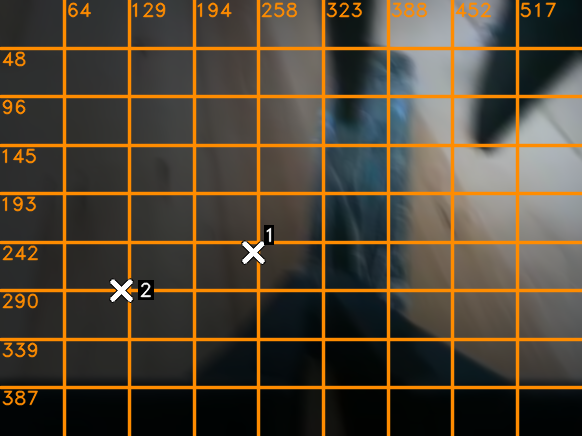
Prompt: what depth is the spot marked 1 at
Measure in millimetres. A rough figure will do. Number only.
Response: 95

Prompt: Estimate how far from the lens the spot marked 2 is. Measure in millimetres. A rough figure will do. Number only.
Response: 90

